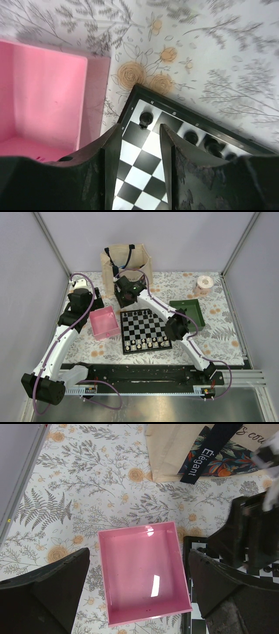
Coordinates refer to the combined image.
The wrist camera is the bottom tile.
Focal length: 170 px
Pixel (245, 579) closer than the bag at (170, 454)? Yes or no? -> Yes
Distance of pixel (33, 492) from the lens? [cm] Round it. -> 39 centimeters
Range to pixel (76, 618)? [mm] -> 347 millimeters
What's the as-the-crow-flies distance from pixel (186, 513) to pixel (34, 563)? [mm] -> 363 millimeters
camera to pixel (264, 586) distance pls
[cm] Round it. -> 6 centimeters
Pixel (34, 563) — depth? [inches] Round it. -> 14 inches
